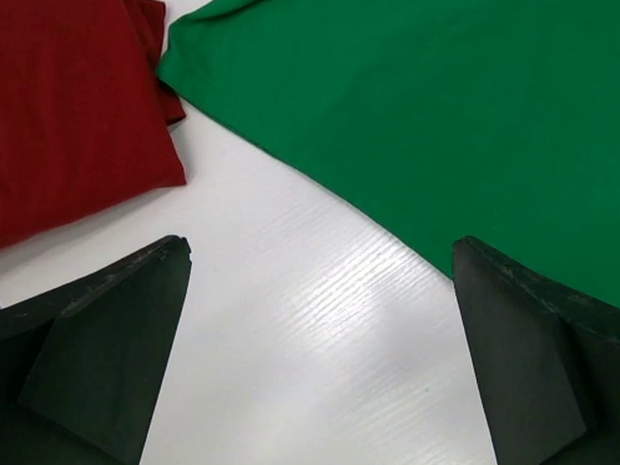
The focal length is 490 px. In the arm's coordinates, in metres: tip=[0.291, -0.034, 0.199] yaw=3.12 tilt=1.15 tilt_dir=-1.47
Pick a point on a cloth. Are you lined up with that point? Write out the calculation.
Cloth: at (53, 111)
Spot straight below the gripper: (399, 280)
Error right in the picture ~ -0.238 m
Error up in the picture ~ 0.121 m
Picture right, in the arm's axes = (cos(yaw), sin(yaw)) = (cos(3.12), sin(3.12)) = (-1.000, 0.022)
Picture up, in the arm's axes = (-sin(yaw), cos(yaw)) = (-0.022, -1.000)
Move = error right * picture right + error up * picture up = -0.238 * (-1.000, 0.022) + 0.121 * (-0.022, -1.000) = (0.235, -0.126) m
New position = tip + move = (0.291, -0.034) + (0.235, -0.126) = (0.526, -0.160) m
Distance to move = sqrt(0.235**2 + (-0.126)**2) = 0.267 m
Lined up (within 0.02 m)? 0.267 >= 0.02, so no
